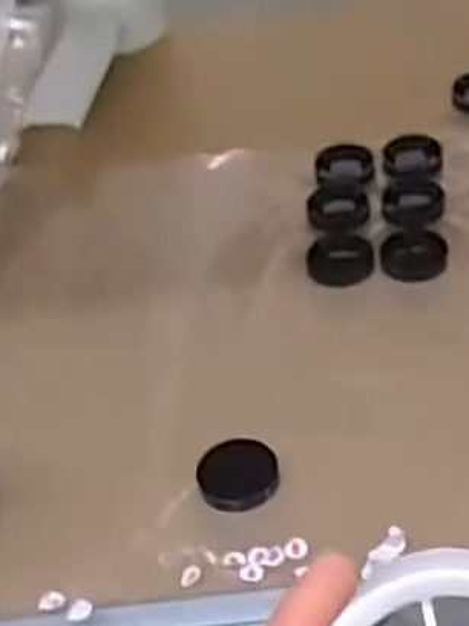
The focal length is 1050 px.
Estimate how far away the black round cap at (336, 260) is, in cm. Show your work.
Edge pixels: (306, 260), (374, 260)
Real span ≈ 3.1 cm
Apparent span = 374 - 306 = 68 px
Distance from the camera = focal length * real span / apparent span = 1050 * 3.1 / 68 = 47.9 cm
